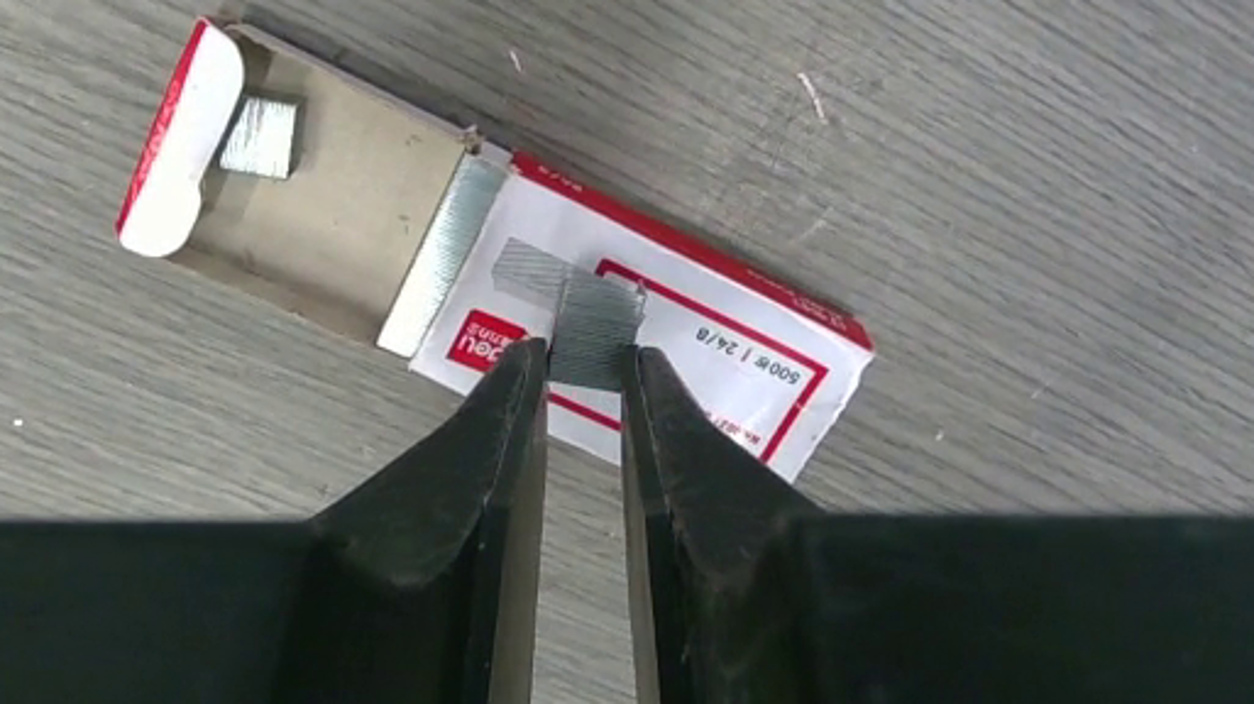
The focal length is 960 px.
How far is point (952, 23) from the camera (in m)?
0.154
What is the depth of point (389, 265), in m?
0.162
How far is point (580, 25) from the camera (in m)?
0.151
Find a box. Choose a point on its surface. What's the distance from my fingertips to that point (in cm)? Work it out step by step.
Where the fingertips would meet: pixel (583, 365), depth ≈ 14.9 cm
Box: pixel (380, 240), depth ≈ 16.0 cm
Ahead = object depth - fingertip depth = 16.0 - 14.9 = 1.1 cm
Right of the fingertips ≈ -3.4 cm
Down from the fingertips ≈ -1.9 cm
Distance = √(ahead² + right² + down²) = √(1.1² + (-3.4)² + (-1.9)²) = 4.0 cm
